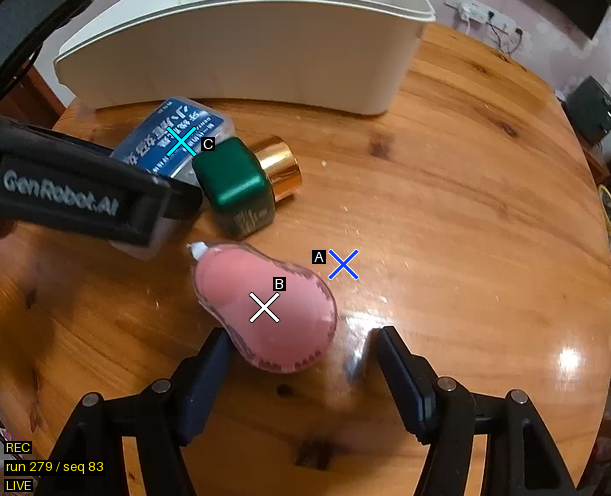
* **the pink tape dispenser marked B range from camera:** 104 mm.
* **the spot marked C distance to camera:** 114 mm.
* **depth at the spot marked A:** 127 mm.
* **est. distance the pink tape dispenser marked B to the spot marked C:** 89 mm.
